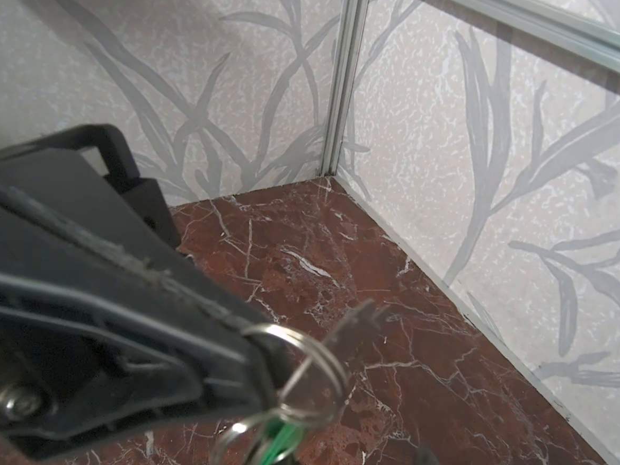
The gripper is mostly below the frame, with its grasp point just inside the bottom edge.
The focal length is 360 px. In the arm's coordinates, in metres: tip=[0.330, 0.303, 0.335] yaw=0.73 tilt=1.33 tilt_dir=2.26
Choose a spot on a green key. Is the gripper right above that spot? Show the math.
Green key: pixel (273, 448)
Going straight down, the gripper lands: below the image
Gap right in the image ~ -0.020 m
Gap up in the image ~ -0.003 m
Image right, in the arm's axes = (cos(yaw), sin(yaw)) = (cos(0.73), sin(0.73)) = (0.745, 0.667)
Image up, in the arm's axes = (-sin(yaw), cos(yaw)) = (-0.667, 0.745)
Move = gap right * image right + gap up * image up = -0.020 * (0.745, 0.667) + (-0.003) * (-0.667, 0.745) = (-0.013, -0.016) m
Target = tip + move = (0.330, 0.303) + (-0.013, -0.016) = (0.317, 0.287) m
Length of the move = sqrt((-0.013)**2 + (-0.016)**2) = 0.021 m
Lined up (within 0.02 m)? 0.021 >= 0.02, so no
